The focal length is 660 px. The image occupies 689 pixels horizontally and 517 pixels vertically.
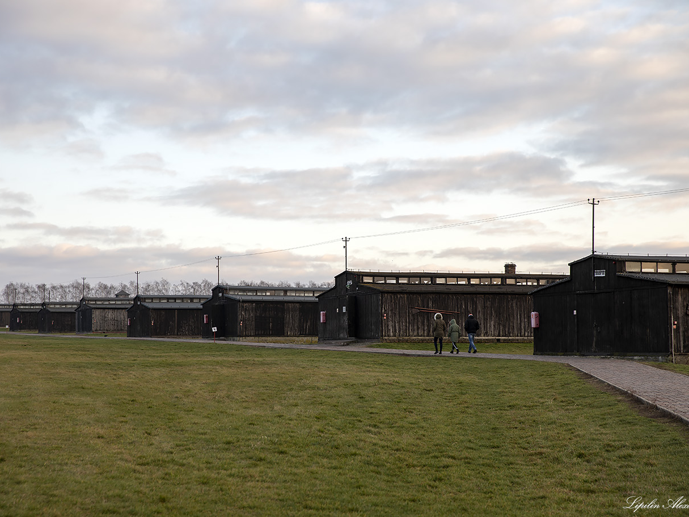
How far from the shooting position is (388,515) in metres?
10.7

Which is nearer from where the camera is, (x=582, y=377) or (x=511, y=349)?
(x=582, y=377)

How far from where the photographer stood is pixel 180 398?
18.8 meters

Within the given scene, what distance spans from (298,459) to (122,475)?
354 cm

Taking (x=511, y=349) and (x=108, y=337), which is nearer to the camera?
(x=511, y=349)

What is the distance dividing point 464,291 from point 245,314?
22.8 meters

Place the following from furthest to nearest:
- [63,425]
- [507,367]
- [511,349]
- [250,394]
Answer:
[511,349] → [507,367] → [250,394] → [63,425]

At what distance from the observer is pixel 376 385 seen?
22467mm

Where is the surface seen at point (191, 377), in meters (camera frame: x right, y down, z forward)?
(-5.43, 4.25, 23.49)

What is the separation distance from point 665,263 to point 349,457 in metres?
26.0

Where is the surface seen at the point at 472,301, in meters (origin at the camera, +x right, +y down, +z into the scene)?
(9.56, 3.23, 49.73)

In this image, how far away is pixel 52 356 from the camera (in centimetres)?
3252

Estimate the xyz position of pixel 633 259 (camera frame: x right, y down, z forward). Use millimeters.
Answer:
(14444, 34, 33463)

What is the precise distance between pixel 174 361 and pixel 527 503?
859 inches

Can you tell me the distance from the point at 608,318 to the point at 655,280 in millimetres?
3663

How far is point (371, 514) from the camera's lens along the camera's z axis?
1064cm

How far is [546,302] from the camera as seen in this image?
121 ft

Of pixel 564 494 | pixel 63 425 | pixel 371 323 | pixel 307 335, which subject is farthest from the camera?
pixel 307 335

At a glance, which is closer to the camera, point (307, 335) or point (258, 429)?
point (258, 429)

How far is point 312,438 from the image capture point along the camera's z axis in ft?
49.0

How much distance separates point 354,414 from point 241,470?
226 inches

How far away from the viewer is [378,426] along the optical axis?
54.1 ft

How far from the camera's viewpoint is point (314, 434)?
1525cm
